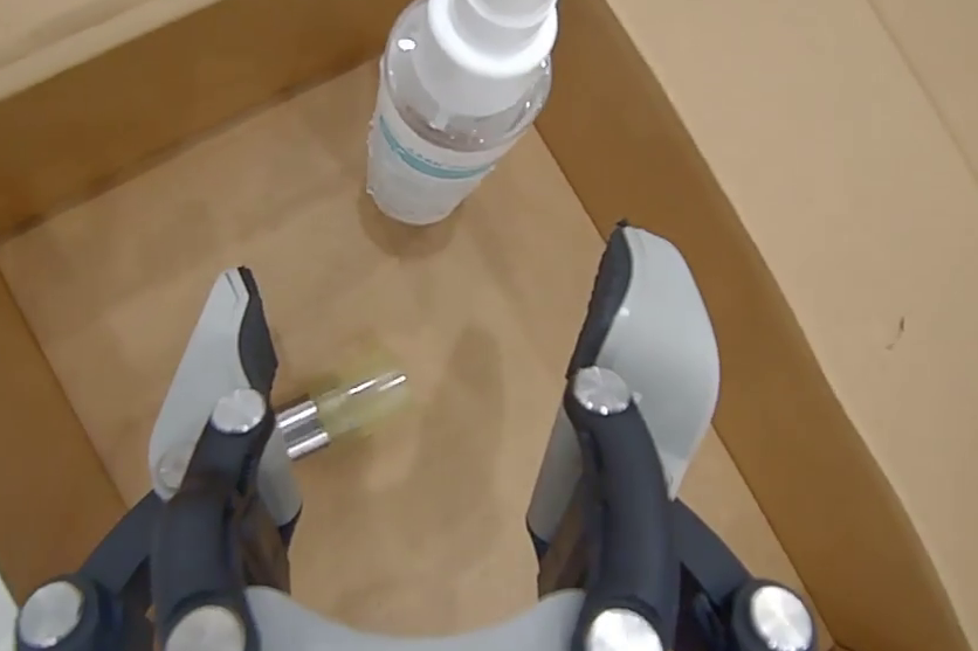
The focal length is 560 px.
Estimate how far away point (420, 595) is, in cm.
20.2
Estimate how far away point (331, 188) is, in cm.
21.6
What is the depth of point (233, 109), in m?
0.208
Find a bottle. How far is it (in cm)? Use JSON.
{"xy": [467, 68], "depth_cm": 10.8}
